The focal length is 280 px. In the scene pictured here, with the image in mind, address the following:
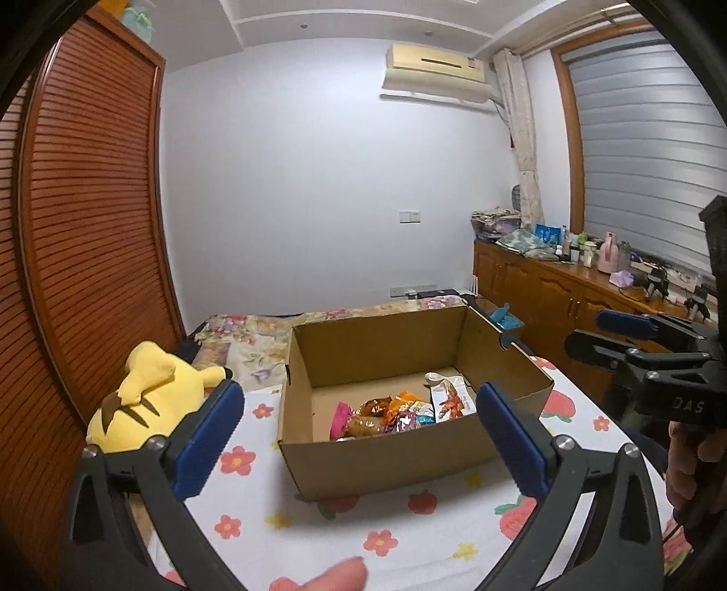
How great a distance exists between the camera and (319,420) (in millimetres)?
395

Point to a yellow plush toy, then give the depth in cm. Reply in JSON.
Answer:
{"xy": [150, 400], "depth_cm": 48.0}

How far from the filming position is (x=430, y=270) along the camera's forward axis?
225.2cm

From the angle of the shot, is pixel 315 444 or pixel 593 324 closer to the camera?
pixel 315 444

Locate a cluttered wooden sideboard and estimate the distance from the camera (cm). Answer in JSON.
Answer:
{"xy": [568, 295], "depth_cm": 123.6}

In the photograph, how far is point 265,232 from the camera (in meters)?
1.928

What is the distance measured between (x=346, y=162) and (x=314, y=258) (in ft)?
2.472

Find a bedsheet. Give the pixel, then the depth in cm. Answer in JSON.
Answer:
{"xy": [363, 536], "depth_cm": 22.1}

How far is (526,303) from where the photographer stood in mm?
1634

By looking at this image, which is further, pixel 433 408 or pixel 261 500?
pixel 433 408

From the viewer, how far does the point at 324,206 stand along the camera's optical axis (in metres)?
1.937

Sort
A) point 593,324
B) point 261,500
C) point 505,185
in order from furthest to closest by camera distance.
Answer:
point 505,185
point 593,324
point 261,500

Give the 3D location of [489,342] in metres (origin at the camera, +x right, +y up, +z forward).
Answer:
(0.196, -0.062, 0.398)

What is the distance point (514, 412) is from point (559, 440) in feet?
0.072

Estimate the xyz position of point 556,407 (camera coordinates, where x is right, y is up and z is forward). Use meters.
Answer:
(0.325, -0.176, 0.359)

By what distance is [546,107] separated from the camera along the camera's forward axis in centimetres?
136.2

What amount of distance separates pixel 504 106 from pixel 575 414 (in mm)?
2521

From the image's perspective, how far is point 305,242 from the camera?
6.585 ft

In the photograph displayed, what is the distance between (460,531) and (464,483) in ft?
0.226

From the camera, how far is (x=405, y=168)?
6.318 feet
